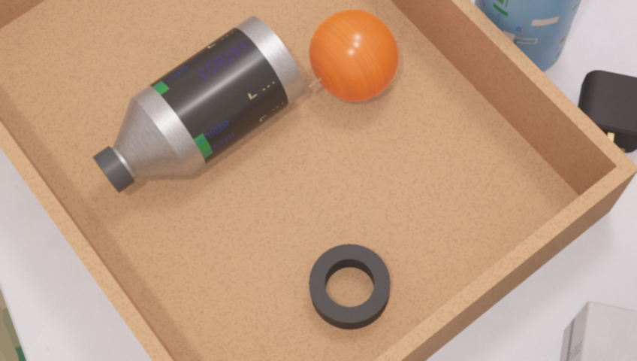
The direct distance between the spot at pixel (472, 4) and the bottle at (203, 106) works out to 7.4 inches.
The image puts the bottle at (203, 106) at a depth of 24.4 inches.
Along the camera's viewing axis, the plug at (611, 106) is 25.3 inches out.
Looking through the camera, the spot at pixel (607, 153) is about 23.0 inches away.
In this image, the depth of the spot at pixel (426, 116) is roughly 26.7 inches.
